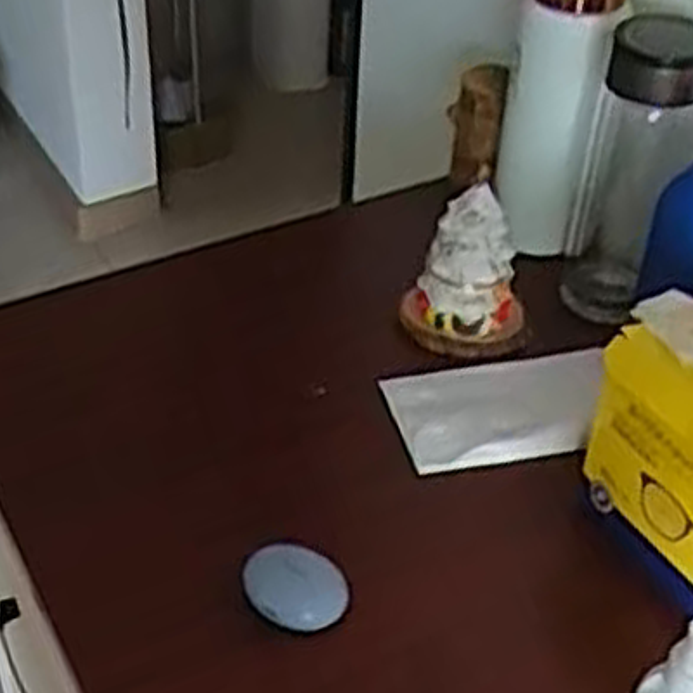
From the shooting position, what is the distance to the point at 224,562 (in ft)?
2.28

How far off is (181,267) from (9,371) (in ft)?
0.51

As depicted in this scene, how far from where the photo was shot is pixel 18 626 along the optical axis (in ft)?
2.53

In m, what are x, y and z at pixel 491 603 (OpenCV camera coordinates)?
(0.080, 0.144, 0.690)

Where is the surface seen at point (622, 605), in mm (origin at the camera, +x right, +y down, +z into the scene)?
(151, 142, 686)

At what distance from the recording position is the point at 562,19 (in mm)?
864

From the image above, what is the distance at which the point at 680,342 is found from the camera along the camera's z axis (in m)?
0.68

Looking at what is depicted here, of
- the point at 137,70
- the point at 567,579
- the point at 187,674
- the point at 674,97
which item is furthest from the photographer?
the point at 137,70

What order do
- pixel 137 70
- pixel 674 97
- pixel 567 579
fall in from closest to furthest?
pixel 567 579 → pixel 674 97 → pixel 137 70

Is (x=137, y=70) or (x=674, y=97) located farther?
(x=137, y=70)

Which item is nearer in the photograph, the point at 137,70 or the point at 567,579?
the point at 567,579

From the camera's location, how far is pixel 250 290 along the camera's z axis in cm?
87.7

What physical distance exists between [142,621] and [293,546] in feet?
0.30

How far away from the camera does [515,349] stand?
86.3cm

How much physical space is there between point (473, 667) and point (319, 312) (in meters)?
0.30

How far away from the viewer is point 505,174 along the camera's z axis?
95.4 centimetres

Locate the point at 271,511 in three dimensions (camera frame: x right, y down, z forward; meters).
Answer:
(-0.044, 0.098, 0.720)

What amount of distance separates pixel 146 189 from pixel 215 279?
4.978 feet

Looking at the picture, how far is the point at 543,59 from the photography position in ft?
2.92

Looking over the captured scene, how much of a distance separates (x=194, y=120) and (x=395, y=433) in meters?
1.81

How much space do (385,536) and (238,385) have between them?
0.16m

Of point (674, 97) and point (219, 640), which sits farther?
point (674, 97)

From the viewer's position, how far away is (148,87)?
235.8 centimetres
